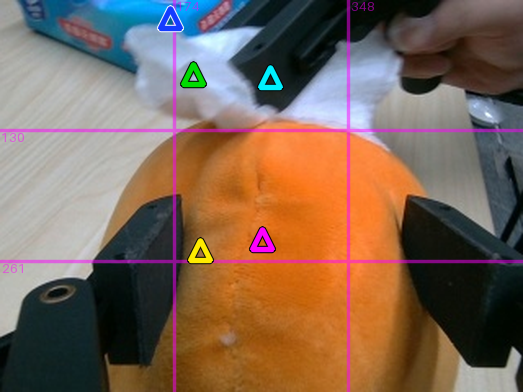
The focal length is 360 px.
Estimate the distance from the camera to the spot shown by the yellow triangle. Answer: approx. 0.084 m
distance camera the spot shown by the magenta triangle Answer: approx. 0.080 m
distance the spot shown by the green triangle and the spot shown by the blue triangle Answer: approx. 0.197 m
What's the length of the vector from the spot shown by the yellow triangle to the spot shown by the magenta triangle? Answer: approx. 0.016 m
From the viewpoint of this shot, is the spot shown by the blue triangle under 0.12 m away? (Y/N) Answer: N
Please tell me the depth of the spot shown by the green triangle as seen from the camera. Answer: approx. 0.089 m
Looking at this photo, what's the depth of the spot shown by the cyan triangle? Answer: approx. 0.108 m
